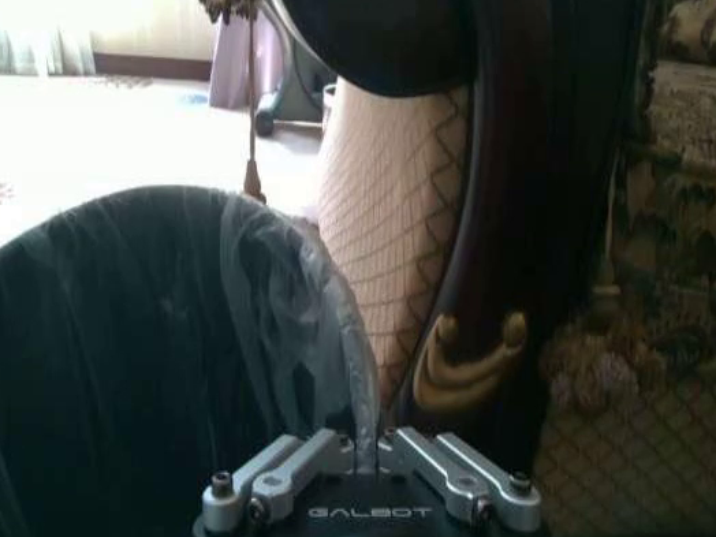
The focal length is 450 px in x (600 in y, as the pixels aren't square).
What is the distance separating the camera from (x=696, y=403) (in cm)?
50.7

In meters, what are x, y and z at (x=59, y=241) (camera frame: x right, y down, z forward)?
(-0.146, -0.010, 0.209)

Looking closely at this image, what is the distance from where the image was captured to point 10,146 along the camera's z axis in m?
1.541

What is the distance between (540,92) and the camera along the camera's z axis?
35.5 centimetres

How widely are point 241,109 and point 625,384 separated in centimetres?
213.7

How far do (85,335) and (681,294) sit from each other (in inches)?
17.75

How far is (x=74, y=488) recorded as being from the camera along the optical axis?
21.4cm

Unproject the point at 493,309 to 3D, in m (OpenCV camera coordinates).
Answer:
(0.123, 0.028, 0.411)

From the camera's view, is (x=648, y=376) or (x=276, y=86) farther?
(x=276, y=86)

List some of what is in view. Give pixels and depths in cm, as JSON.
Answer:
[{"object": "trash bin", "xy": [94, 353], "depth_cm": 21.9}]

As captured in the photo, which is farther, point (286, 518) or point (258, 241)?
point (258, 241)

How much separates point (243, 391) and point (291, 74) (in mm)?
1924

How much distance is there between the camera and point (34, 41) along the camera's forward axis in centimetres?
240.3

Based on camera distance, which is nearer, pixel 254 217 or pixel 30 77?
pixel 254 217

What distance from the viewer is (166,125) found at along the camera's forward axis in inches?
75.45

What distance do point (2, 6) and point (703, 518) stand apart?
3.244 m

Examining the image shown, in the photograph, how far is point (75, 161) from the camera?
58.89 inches

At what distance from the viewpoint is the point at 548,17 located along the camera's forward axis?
1.109 ft
